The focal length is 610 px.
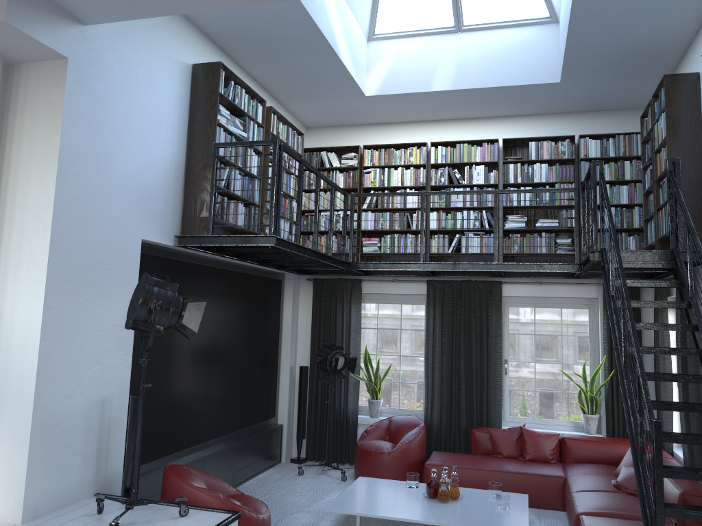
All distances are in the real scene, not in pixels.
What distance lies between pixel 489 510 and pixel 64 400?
356 cm

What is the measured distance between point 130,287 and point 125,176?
2.84ft

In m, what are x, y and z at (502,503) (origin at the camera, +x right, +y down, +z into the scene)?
(1.32, 2.31, 5.29)

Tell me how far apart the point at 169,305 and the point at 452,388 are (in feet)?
14.9

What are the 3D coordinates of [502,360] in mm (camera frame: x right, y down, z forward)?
(1901, 1528, 7606)

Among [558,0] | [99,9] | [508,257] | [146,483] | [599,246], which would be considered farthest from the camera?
[508,257]

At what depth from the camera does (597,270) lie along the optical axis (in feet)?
21.2

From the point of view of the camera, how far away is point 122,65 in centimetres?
467

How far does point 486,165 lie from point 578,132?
3.93 ft

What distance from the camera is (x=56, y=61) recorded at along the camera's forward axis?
4.14 m

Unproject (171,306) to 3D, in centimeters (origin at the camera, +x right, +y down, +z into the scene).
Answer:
(-115, 44, 391)

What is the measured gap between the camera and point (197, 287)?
5.94m

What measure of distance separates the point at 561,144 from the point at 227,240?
14.3 feet

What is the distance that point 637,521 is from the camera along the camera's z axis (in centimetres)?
471

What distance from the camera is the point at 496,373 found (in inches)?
290

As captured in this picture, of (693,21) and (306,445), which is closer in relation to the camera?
(693,21)

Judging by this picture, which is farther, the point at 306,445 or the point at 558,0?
the point at 306,445

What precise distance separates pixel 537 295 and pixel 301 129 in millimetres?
3844

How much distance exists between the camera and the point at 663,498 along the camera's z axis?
3.19 m

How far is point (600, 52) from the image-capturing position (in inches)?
235

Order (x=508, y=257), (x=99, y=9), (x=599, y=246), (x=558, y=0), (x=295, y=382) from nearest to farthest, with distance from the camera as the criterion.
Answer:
(x=99, y=9) < (x=558, y=0) < (x=599, y=246) < (x=508, y=257) < (x=295, y=382)

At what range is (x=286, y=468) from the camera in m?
7.50

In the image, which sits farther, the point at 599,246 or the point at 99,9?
the point at 599,246
